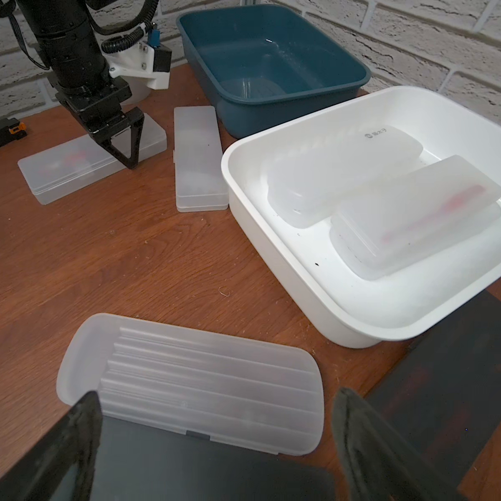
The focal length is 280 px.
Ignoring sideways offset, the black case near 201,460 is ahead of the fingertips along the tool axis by 4.9 cm.
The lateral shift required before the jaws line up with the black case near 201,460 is 1.4 cm to the left.
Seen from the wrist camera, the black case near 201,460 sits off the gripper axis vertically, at 12.1 cm down.
